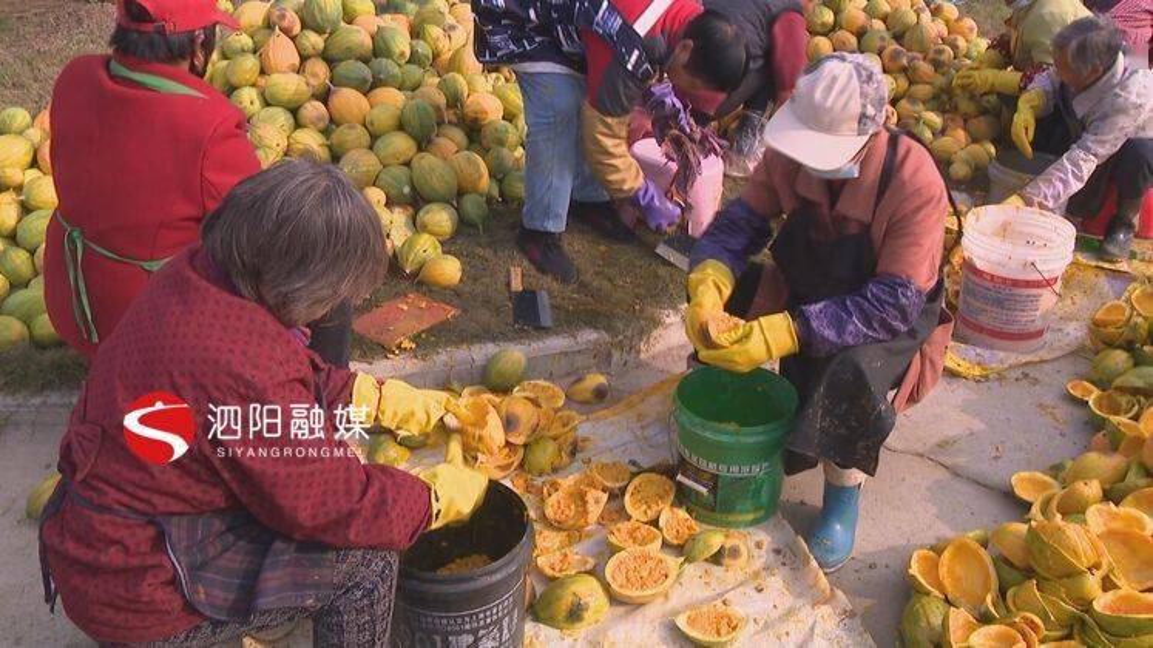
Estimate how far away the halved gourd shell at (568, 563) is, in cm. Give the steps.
Opposite edges: (537, 568), (592, 557)
Physical span: about 19.0 cm
Apparent span = sqrt((592 - 537)^2 + (568 - 557)^2) = 56 px
Focal length: about 960 px
Distance from the camera = focal length * physical span / apparent span = 960 * 19.0 / 56 = 325.7 cm
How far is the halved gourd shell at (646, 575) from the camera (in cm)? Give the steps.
Opposite edges: (603, 571), (680, 571)
Physical span: about 25.8 cm
Apparent span = 680 - 603 = 77 px
Distance from the camera = focal length * physical span / apparent span = 960 * 25.8 / 77 = 321.7 cm
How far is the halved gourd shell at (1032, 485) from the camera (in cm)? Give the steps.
Opposite edges: (1009, 484), (1061, 484)
Physical span: about 20.2 cm
Apparent span = 1061 - 1009 = 52 px
Distance from the camera = focal length * physical span / apparent span = 960 * 20.2 / 52 = 372.9 cm
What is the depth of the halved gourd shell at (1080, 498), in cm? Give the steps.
Opposite edges: (1052, 511), (1101, 485)
Physical span: about 19.6 cm
Apparent span = sqrt((1101 - 1052)^2 + (511 - 485)^2) = 55 px
Distance from the camera = focal length * physical span / apparent span = 960 * 19.6 / 55 = 342.1 cm
